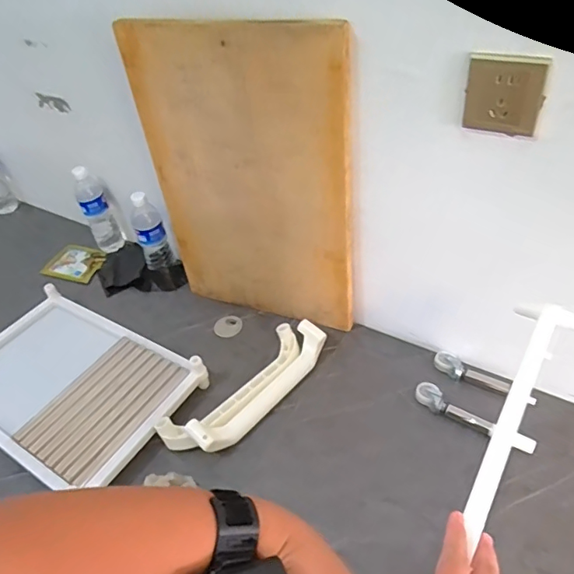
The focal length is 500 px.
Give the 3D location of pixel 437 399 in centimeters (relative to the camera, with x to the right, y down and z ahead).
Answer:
(24.5, 18.3, 81.6)

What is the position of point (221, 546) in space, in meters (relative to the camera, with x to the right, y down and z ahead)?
(-0.049, 0.195, 0.376)

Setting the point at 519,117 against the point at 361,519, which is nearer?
the point at 519,117

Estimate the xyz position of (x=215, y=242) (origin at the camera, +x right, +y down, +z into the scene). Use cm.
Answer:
(-13.7, -8.5, 95.1)

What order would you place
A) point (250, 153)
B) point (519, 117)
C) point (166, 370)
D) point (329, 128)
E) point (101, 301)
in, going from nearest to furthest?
point (519, 117) → point (329, 128) → point (250, 153) → point (166, 370) → point (101, 301)

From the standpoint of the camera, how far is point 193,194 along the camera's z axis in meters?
0.902

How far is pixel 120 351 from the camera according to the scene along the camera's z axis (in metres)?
0.914

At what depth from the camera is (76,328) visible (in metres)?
1.059

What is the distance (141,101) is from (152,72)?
64 millimetres

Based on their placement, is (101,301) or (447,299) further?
(101,301)

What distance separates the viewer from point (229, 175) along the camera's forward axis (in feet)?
2.736

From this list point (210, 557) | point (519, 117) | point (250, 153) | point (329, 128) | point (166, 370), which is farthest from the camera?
point (166, 370)

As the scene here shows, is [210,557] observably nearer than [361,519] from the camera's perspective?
Yes

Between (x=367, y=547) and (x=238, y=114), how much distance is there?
65.9 centimetres

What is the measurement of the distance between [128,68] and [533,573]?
92.7cm

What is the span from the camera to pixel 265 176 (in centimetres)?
80.8

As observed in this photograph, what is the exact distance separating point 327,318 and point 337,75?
44.7 centimetres

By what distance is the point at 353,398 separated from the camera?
2.836 feet

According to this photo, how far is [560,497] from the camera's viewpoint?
708 mm

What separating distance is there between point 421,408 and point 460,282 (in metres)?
0.264

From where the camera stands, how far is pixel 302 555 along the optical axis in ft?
1.279

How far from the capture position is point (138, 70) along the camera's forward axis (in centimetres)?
77.8

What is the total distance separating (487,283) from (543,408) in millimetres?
256
